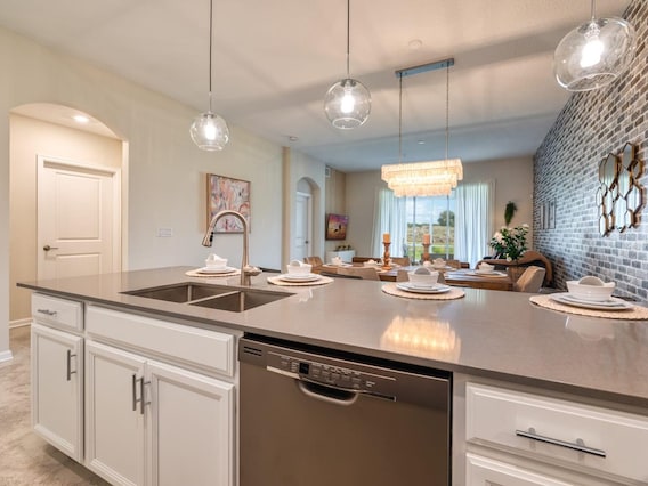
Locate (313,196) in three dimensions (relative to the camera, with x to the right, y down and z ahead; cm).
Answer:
(-24, -105, 735)

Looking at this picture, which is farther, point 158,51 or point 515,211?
point 515,211

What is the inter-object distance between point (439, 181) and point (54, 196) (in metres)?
4.86

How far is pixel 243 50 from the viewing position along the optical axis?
2920 mm

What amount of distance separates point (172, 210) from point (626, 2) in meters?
4.53

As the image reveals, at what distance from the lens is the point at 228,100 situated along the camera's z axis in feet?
13.1

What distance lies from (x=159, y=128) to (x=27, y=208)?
6.16 feet

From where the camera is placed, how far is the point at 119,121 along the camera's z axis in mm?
3398

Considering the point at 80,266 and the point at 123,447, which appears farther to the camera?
the point at 80,266

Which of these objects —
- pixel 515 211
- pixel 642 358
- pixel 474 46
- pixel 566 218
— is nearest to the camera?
pixel 642 358

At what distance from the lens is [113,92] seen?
3.36 metres

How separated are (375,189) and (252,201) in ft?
13.5

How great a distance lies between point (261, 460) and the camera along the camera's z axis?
98 cm

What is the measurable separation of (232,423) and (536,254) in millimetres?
5096

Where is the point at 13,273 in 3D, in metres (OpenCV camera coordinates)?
(-3.65, 0.36, 3.82)

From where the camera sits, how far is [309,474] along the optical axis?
2.96 feet

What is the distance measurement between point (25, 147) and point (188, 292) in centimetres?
378

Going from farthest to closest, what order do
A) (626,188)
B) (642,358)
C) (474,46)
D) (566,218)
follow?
(566,218)
(474,46)
(626,188)
(642,358)

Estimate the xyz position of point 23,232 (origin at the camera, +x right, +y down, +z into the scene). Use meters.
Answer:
(-3.59, -0.13, 3.89)

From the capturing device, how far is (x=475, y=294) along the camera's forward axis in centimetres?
149

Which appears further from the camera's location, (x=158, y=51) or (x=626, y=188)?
(x=158, y=51)

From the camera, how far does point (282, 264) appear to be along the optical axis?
607 centimetres

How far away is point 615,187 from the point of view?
2496 mm
